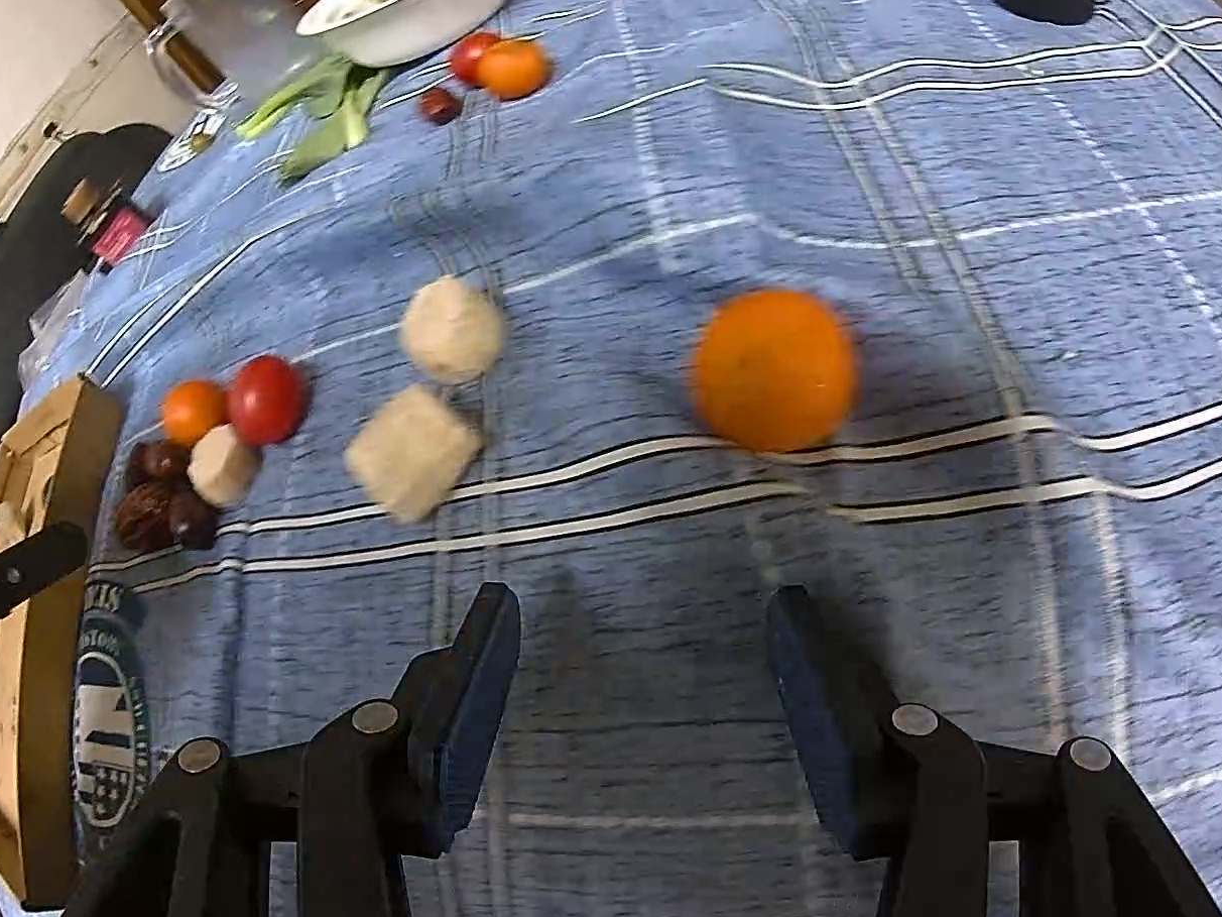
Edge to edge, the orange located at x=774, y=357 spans 3.5 cm.
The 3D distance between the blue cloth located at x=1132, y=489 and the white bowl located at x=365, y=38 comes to 39.6 cm.
